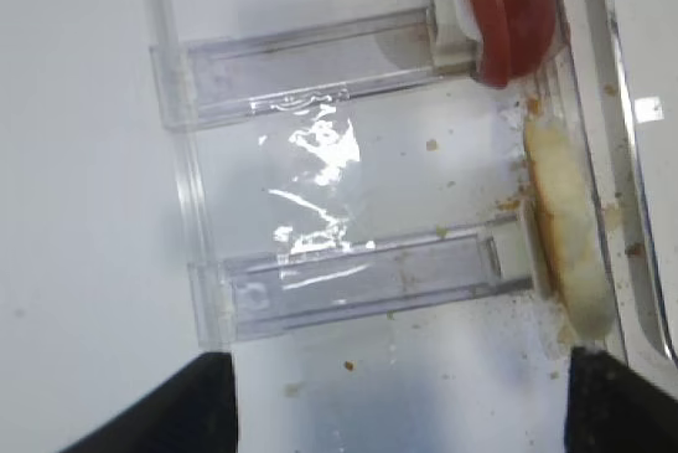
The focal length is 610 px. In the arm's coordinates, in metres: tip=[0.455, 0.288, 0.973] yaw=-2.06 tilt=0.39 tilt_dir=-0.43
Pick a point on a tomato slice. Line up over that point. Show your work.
Tomato slice: at (529, 4)
Where the gripper would land: (405, 317)
Offset right in the image ~ 0.047 m
Offset up in the image ~ 0.122 m
Image right, in the arm's axes = (cos(yaw), sin(yaw)) = (cos(-2.06), sin(-2.06)) = (-0.470, -0.883)
Image up, in the arm's axes = (-sin(yaw), cos(yaw)) = (0.883, -0.470)
Move = offset right * image right + offset up * image up = 0.047 * (-0.470, -0.883) + 0.122 * (0.883, -0.470) = (0.086, -0.099) m
Target = tip + move = (0.455, 0.288) + (0.086, -0.099) = (0.541, 0.189) m
Length of the move = sqrt(0.086**2 + (-0.099)**2) = 0.131 m
Lined up before the move (within 0.02 m)? 0.131 >= 0.02, so no
